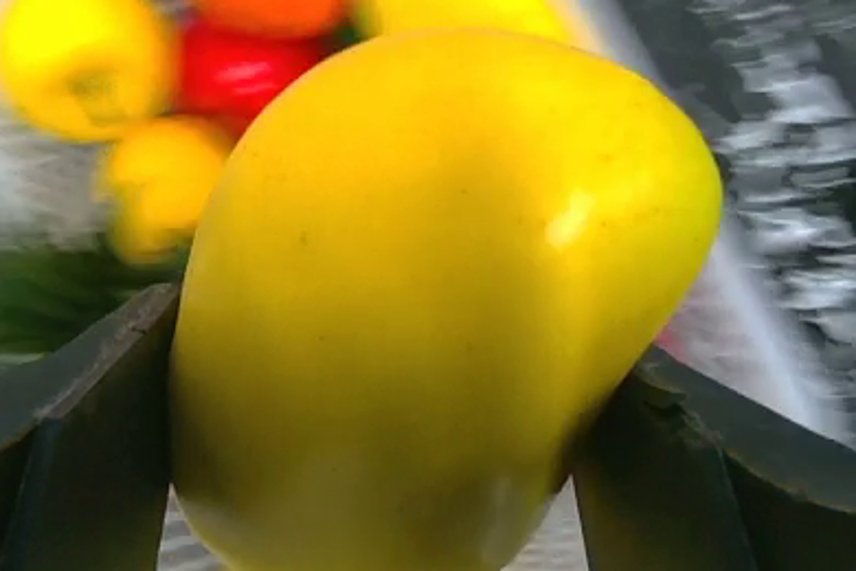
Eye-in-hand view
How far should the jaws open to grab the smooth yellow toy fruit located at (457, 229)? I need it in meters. 0.056 m wide.
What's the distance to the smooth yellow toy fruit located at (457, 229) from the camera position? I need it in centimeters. It's 9.4 cm away.
